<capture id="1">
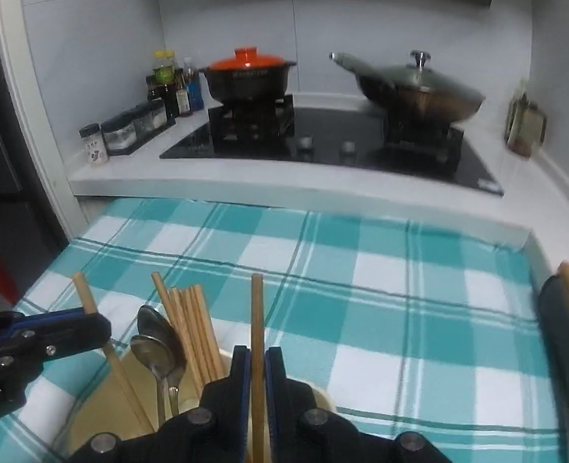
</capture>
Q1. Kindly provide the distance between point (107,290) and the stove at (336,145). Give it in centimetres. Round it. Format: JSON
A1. {"estimate_cm": 54}

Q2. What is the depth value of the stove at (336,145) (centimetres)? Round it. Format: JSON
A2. {"estimate_cm": 67}

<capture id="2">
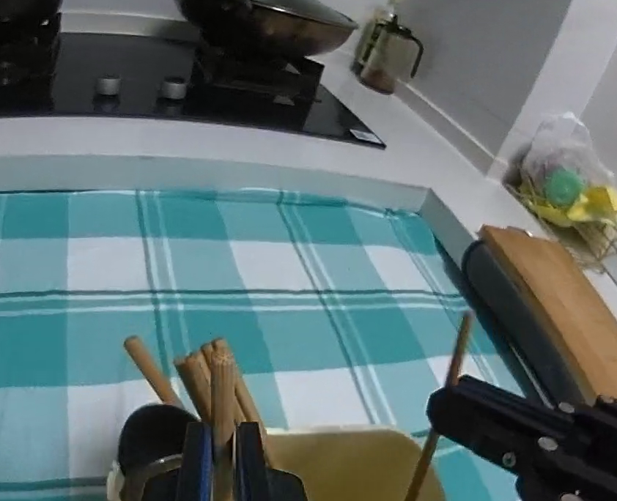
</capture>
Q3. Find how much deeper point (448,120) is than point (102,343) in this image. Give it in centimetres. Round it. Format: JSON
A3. {"estimate_cm": 58}

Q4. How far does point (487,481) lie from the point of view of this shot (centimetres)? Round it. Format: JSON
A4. {"estimate_cm": 36}

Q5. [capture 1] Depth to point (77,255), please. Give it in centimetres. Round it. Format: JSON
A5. {"estimate_cm": 49}

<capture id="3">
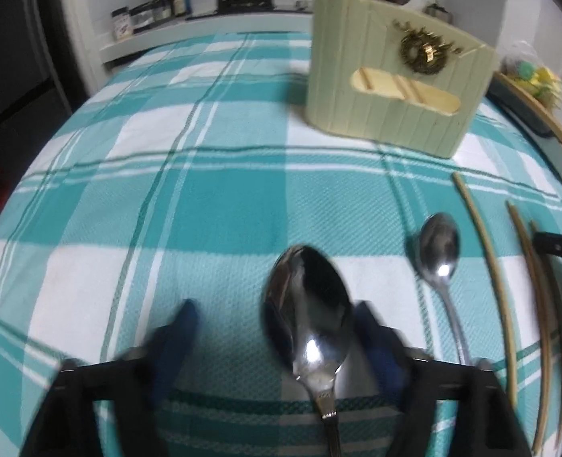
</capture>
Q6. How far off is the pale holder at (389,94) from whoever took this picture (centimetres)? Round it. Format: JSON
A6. {"estimate_cm": 16}

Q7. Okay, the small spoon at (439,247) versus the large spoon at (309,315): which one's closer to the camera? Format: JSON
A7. {"estimate": "large spoon"}

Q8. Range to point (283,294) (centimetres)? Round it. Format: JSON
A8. {"estimate_cm": 10}

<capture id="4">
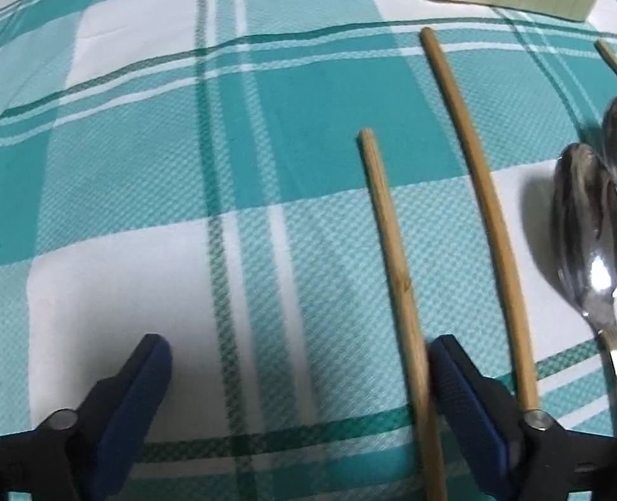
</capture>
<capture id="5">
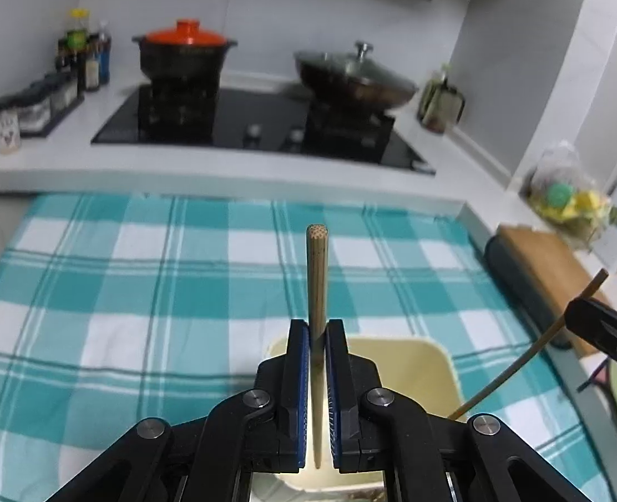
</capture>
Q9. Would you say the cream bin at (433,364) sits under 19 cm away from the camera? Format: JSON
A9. {"estimate": false}

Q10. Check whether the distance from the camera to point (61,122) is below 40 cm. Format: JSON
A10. {"estimate": false}

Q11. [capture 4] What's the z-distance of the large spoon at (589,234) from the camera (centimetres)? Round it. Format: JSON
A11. {"estimate_cm": 11}

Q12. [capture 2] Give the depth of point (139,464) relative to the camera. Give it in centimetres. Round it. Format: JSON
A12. {"estimate_cm": 14}

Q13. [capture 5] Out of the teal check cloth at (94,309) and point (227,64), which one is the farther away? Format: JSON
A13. {"estimate": "point (227,64)"}

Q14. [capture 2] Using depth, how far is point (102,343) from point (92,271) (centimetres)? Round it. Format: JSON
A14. {"estimate_cm": 8}

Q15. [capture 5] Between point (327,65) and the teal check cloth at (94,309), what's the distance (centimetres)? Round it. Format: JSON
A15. {"estimate_cm": 64}

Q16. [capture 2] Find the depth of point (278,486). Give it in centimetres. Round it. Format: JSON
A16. {"estimate_cm": 9}

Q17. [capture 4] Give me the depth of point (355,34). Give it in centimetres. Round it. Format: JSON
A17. {"estimate_cm": 17}

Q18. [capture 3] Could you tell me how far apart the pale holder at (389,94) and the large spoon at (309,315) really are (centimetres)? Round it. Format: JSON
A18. {"estimate_cm": 17}

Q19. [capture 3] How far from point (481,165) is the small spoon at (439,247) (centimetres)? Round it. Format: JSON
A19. {"estimate_cm": 17}

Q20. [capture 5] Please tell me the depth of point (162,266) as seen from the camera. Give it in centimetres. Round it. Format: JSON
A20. {"estimate_cm": 44}

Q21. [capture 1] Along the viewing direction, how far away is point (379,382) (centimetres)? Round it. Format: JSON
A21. {"estimate_cm": 30}

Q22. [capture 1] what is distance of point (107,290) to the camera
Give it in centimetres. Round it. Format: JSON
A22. {"estimate_cm": 42}

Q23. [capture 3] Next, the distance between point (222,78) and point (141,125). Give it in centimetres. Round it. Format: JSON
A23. {"estimate_cm": 13}

